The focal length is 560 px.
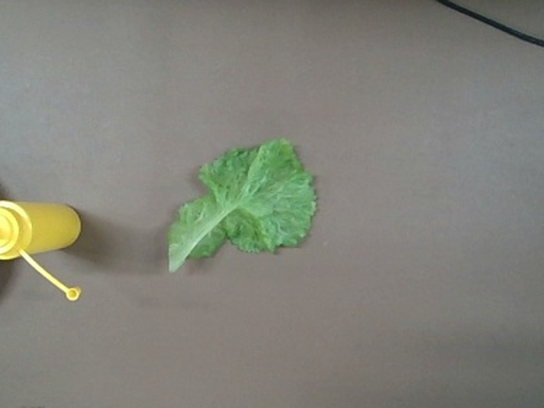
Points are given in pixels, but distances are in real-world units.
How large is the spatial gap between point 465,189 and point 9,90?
492mm

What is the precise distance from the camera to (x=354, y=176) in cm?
59.4

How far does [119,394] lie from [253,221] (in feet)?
0.774

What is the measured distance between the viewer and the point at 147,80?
586mm

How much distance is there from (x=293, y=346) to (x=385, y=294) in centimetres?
11.3

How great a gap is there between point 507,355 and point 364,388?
0.515 ft

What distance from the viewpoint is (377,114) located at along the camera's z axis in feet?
1.951

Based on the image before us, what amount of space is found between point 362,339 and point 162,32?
0.387 metres

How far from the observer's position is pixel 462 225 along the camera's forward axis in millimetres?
597

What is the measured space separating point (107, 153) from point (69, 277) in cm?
13.8

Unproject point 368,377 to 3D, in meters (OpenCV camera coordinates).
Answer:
(0.103, 0.185, 0.594)

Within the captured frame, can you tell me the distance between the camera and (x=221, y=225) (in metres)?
0.577

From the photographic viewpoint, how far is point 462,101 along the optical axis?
597 millimetres

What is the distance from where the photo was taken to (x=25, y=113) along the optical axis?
58.1 centimetres

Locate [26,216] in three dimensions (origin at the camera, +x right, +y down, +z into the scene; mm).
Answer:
(-199, 11, 446)

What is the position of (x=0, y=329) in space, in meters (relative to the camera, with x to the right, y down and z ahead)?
(-0.290, 0.134, 0.581)

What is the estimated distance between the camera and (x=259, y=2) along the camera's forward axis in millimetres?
590

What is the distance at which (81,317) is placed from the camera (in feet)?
1.916
